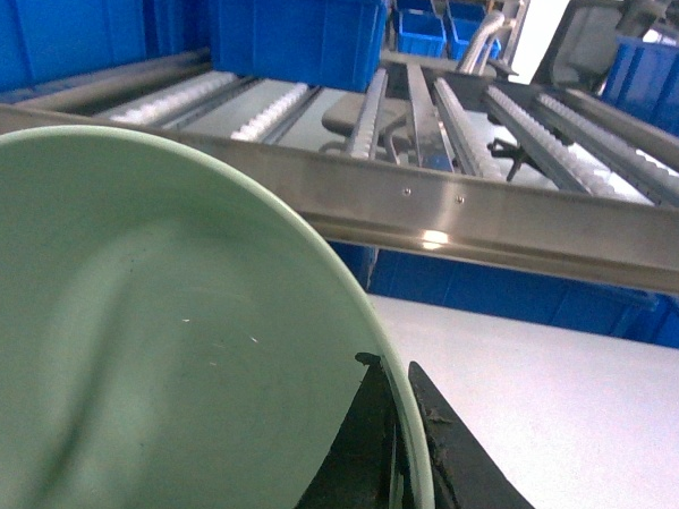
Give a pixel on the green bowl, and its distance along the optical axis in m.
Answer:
(152, 364), 0.119 m

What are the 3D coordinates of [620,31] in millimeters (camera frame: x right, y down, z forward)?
(1219, -970, 1937)

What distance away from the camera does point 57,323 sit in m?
0.12

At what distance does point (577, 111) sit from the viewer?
124.1cm

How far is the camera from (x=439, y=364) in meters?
0.52

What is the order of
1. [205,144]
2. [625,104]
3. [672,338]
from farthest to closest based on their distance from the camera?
[625,104] > [672,338] > [205,144]

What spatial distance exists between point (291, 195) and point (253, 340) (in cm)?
40.6

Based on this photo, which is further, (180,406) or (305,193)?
(305,193)

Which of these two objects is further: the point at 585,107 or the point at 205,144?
the point at 585,107

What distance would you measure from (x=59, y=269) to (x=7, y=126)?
504mm

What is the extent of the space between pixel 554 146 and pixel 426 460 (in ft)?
2.85

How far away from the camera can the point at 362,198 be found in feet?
1.64

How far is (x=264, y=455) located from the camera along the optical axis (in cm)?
11.2

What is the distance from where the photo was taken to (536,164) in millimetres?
832

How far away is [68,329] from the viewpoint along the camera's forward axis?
0.381 ft

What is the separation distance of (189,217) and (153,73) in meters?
0.82

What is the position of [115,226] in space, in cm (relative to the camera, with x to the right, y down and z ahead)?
(-5.0, -0.6, 10.3)

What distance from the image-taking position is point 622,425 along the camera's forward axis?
0.47m
